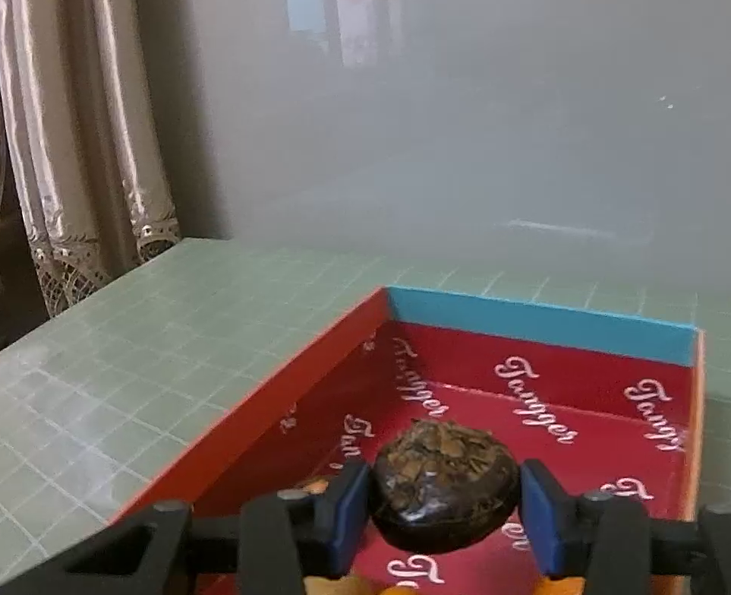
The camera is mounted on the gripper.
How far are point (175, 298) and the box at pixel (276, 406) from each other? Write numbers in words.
Twenty-nine centimetres.
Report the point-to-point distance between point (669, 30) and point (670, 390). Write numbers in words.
Twenty-seven centimetres.
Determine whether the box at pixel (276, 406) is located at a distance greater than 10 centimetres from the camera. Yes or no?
Yes.
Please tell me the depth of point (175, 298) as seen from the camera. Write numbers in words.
Forty-nine centimetres.
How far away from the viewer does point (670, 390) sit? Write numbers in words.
Twenty-four centimetres.
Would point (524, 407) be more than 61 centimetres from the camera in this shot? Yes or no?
No.
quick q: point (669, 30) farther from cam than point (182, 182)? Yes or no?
No.
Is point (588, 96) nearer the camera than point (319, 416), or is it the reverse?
Point (319, 416).
